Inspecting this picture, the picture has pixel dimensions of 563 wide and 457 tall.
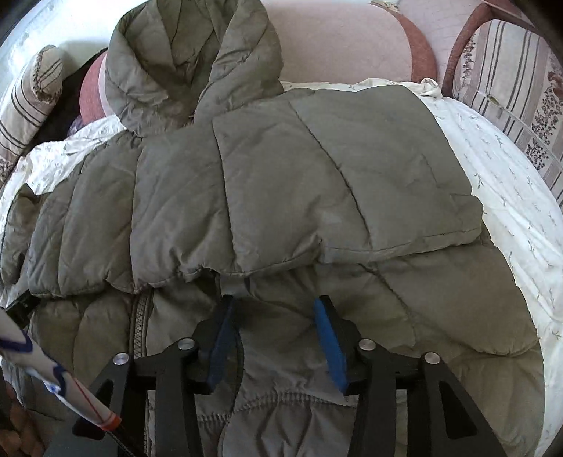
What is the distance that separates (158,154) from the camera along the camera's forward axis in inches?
6.39

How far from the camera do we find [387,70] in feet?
1.10

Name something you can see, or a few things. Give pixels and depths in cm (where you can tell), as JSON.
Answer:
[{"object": "pink padded headboard", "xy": [334, 41]}, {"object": "jacket", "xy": [279, 180], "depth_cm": 12.9}, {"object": "folded sleeve", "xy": [352, 195], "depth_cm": 12.5}]

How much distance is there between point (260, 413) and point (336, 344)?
51mm

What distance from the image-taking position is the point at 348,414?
72 millimetres

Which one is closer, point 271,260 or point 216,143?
point 271,260

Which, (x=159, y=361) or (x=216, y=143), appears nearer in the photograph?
(x=159, y=361)

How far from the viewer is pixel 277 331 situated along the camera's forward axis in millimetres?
101

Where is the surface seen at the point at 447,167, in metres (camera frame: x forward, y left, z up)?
(0.133, -0.126, 0.049)

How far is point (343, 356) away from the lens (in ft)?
0.22

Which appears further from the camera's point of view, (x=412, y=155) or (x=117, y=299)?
(x=412, y=155)

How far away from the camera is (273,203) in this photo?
4.76 inches

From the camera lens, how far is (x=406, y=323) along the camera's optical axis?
95 millimetres

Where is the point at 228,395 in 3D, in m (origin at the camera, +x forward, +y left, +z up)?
(0.084, 0.025, -0.079)

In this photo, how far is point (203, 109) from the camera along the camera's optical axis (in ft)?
0.79

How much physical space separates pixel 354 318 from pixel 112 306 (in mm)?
147

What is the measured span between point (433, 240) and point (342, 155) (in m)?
0.08

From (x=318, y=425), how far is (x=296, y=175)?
132 millimetres
